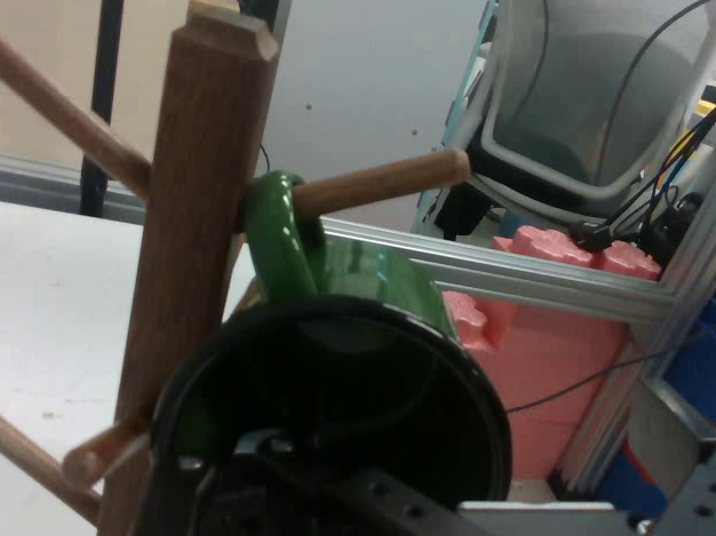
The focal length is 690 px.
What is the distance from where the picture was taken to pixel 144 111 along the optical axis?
3.169 ft

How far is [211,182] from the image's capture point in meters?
0.17

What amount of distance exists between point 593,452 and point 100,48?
112.9 centimetres

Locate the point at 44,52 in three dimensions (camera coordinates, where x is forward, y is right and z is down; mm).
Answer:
(912, -409, -282)

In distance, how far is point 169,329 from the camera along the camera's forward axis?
190mm

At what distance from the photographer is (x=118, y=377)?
20.89 inches

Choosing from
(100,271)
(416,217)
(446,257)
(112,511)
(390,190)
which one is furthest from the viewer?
(416,217)

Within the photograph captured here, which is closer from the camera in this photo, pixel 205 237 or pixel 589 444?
pixel 205 237

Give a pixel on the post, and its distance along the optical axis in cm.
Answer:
(191, 212), 17.2 cm

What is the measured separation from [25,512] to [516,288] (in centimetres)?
84.3

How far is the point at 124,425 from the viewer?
7.15 inches

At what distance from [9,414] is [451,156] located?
0.41 meters

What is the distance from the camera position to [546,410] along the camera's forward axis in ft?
4.43

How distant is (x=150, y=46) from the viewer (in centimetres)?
92.5

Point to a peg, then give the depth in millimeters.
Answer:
[382, 185], 173 millimeters

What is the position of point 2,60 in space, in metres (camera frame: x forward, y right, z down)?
(0.167, -0.085, -0.050)

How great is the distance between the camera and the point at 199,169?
0.17 m

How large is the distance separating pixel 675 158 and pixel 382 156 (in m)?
0.51

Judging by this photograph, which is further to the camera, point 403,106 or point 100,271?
point 403,106
